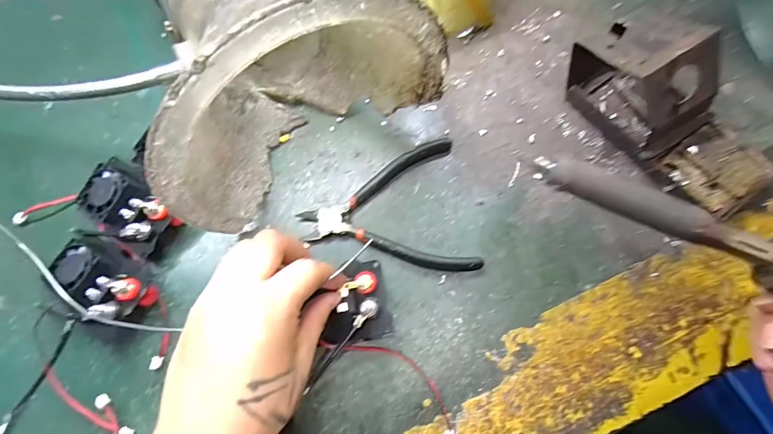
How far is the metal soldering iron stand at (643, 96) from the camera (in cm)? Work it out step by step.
Opposite edges: (566, 87), (718, 87)
Actual size across the line of sight ≈ 12.3 cm
Size in the image = 718 - 566 = 152 px
Focal length ≈ 390 px
Depth = focal length × actual size / size in the image = 390 × 12.3 / 152 = 31.6 cm
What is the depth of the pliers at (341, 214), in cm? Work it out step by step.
Opposite edges: (296, 214), (483, 264)
Actual size across the line of sight ≈ 16.1 cm
Size in the image = √((483 - 296)² + (264 - 214)²) = 194 px
Depth = focal length × actual size / size in the image = 390 × 16.1 / 194 = 32.4 cm
